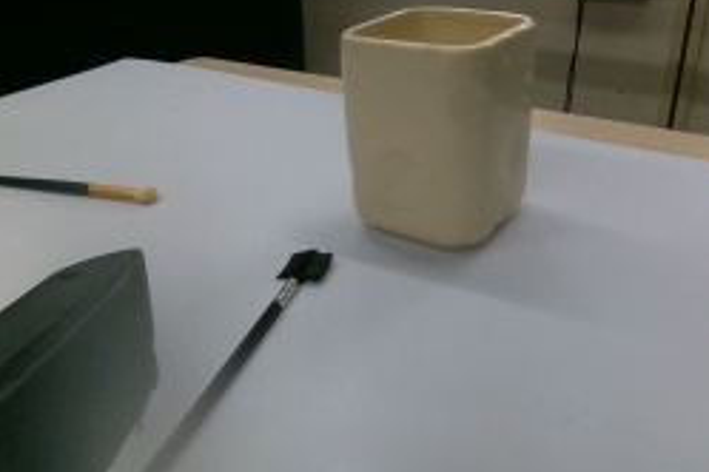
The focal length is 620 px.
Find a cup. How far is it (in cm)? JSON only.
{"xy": [434, 61], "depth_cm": 27.8}
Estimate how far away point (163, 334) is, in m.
0.284
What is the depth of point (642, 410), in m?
0.232
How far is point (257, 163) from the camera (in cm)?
44.8
